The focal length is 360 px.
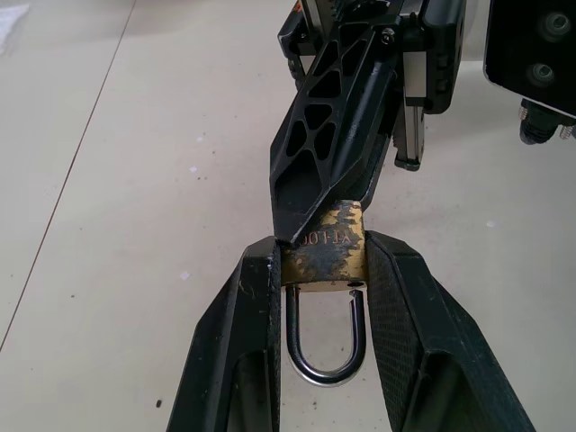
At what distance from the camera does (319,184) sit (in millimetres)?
99

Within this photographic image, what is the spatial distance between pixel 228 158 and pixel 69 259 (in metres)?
0.126

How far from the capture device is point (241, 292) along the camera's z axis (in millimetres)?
70

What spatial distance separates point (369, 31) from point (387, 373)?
0.093 metres

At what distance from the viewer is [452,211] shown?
0.220 metres

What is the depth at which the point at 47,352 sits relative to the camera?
18.7 cm

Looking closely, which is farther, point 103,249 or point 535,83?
point 103,249

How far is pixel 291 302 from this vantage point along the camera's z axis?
0.301ft

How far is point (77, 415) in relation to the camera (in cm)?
16.6

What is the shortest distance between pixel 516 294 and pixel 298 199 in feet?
0.494

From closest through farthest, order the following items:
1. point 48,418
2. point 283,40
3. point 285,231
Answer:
point 285,231, point 283,40, point 48,418

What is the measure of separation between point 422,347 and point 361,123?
0.064 meters

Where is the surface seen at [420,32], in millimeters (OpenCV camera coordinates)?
(38, -53, 101)

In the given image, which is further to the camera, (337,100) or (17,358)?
(17,358)

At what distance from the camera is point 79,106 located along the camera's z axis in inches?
12.62

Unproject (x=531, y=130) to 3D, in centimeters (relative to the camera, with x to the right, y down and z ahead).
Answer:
(9.1, -3.3, 13.1)

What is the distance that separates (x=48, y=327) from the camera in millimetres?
195

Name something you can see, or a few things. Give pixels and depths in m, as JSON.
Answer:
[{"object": "brass padlock", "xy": [326, 254], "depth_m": 0.093}]
